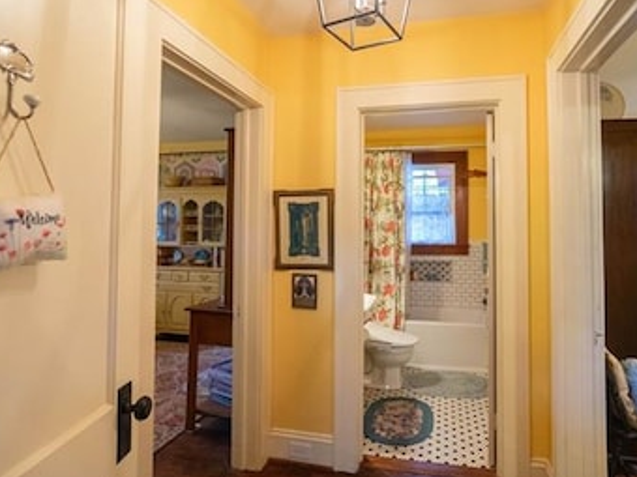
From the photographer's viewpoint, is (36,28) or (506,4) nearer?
(36,28)

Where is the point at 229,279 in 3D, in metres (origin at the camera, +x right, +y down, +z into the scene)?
(-0.52, 0.25, 2.54)

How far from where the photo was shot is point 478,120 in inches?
130

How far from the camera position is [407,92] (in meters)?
1.81

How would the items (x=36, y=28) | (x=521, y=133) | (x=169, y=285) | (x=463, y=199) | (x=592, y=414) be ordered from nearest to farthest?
1. (x=36, y=28)
2. (x=592, y=414)
3. (x=521, y=133)
4. (x=463, y=199)
5. (x=169, y=285)

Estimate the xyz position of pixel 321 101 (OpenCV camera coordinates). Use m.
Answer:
(0.04, -0.74, 1.99)

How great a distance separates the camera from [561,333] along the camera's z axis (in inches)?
56.5

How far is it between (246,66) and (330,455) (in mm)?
2019

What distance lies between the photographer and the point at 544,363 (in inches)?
64.9

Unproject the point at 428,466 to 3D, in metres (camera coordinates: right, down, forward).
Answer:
(0.61, 1.20, 2.01)

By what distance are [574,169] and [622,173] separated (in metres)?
0.65

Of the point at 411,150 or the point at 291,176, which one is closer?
the point at 291,176

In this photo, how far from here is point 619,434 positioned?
153 centimetres

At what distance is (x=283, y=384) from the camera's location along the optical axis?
215 cm

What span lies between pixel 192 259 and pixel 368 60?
3.51 meters

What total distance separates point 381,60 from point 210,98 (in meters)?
1.77

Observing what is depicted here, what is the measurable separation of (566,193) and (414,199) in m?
2.57

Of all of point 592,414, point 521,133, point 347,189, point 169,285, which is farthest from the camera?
point 169,285

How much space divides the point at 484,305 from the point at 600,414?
2.35 meters

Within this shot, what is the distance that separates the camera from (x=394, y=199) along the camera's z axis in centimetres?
378

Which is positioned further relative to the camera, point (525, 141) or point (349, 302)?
point (349, 302)

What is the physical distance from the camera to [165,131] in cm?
433

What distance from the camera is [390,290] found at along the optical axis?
3691 mm
